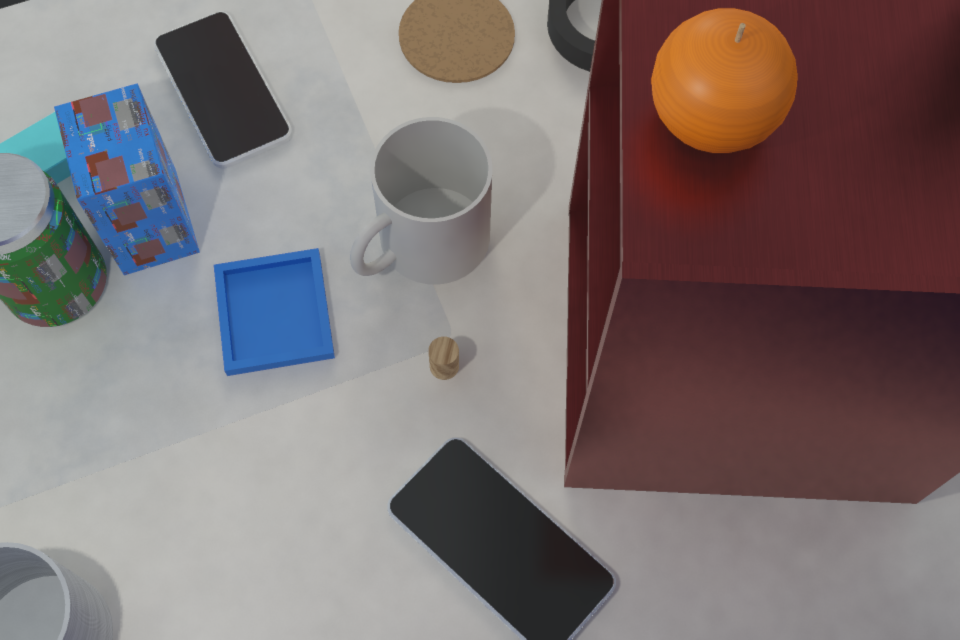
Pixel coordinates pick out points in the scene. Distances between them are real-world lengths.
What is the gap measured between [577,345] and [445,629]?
231 mm

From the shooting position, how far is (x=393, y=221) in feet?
2.711

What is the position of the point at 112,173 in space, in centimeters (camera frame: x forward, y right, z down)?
(80.0, -25.5, -10.2)

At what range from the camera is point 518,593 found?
2.610 feet

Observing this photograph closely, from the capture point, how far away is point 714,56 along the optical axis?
498 mm

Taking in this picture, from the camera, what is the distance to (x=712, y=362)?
1.984 ft

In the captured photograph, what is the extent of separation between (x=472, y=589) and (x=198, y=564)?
0.194 metres

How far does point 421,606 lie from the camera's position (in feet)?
2.623

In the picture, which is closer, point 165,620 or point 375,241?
point 165,620

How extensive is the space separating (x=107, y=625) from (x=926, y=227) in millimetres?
578

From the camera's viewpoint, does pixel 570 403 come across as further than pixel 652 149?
Yes

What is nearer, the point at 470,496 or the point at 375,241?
the point at 470,496

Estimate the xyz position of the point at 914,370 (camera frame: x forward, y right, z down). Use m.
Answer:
(0.602, 0.227, 0.026)

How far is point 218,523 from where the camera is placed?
0.822m

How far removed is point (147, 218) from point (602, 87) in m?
0.343

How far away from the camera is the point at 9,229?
767 mm

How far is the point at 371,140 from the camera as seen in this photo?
0.953m
